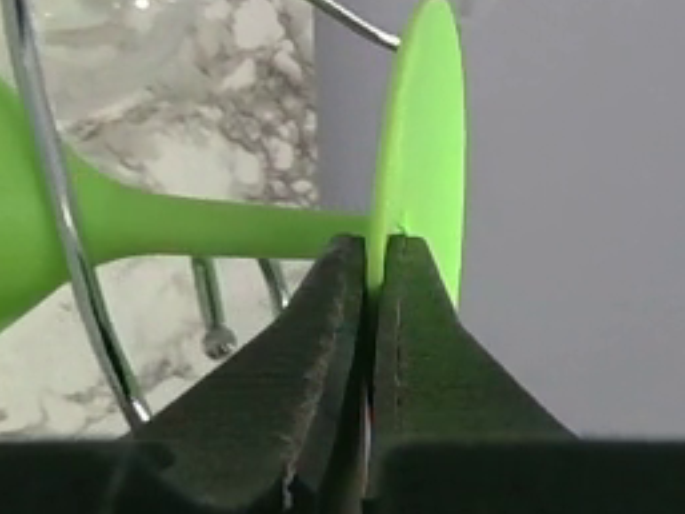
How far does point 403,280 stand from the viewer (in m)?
0.123

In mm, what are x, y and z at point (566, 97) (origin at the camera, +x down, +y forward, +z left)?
(-114, 731, -160)

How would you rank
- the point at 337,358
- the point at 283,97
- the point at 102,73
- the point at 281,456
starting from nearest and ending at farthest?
the point at 281,456, the point at 337,358, the point at 102,73, the point at 283,97

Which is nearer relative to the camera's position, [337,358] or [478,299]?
[337,358]

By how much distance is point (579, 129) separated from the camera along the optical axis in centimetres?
72.9

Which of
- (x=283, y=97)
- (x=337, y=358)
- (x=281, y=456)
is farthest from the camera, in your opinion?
(x=283, y=97)

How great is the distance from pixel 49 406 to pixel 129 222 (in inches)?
17.73

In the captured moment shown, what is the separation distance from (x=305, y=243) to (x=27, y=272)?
4.5 centimetres

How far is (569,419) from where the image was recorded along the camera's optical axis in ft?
2.494

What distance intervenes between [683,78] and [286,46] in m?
0.286

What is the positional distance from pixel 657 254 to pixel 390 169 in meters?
0.602

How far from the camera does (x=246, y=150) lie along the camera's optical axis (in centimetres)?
73.1

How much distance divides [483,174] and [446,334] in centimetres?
67.8

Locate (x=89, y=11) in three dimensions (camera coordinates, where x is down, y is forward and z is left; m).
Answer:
(-0.066, 0.278, 0.067)

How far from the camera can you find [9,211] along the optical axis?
0.168 m

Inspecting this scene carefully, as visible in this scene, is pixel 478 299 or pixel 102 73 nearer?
pixel 102 73

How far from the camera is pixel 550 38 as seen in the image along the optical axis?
73.2cm

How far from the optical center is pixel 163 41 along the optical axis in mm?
296

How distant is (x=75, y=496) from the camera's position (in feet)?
0.120

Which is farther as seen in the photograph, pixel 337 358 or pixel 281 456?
pixel 337 358

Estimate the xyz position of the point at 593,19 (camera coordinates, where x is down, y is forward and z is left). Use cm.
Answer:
(-16.7, 71.3, -17.7)

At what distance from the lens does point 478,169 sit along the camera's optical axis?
77.4 cm
